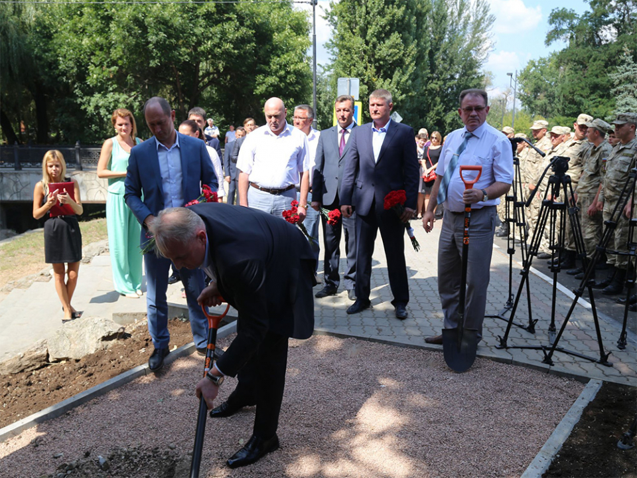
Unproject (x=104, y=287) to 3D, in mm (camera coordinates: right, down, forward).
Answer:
(-3088, 704, 8000)

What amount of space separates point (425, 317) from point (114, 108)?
24.7 meters

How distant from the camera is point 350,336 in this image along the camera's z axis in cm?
562

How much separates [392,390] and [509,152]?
7.26ft

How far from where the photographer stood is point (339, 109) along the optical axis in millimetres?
6723

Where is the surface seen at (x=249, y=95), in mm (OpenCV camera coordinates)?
(-3877, -7996, 31000)

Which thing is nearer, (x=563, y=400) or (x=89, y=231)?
(x=563, y=400)

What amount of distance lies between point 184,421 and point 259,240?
1.83 meters

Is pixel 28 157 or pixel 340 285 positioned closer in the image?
pixel 340 285

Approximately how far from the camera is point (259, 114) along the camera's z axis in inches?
1297

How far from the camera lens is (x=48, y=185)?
20.8 ft

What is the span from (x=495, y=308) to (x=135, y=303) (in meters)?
4.51

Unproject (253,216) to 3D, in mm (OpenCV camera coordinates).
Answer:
(-366, -128, 3102)

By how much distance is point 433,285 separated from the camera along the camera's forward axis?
7840 mm

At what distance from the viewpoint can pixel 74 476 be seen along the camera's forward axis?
3408 millimetres

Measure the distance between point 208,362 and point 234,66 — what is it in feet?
91.2

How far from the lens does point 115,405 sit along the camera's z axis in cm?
429

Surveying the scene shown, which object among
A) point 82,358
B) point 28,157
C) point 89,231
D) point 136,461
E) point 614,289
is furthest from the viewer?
point 28,157

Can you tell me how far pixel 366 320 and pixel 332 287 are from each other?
1158 millimetres

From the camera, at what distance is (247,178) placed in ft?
20.3

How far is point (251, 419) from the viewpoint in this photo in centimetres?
409

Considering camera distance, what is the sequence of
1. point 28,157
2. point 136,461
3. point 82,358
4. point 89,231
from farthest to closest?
1. point 28,157
2. point 89,231
3. point 82,358
4. point 136,461

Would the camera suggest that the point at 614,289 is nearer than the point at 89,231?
Yes
